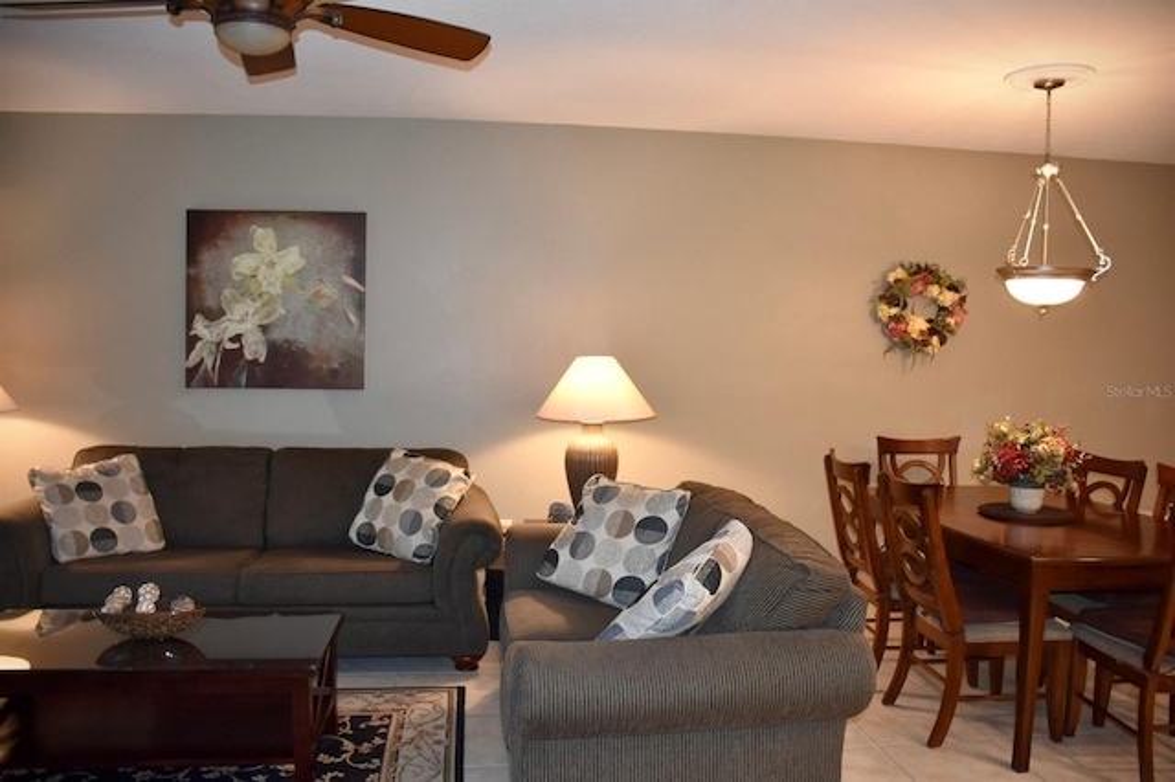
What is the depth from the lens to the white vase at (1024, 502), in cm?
365.0
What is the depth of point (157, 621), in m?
2.777
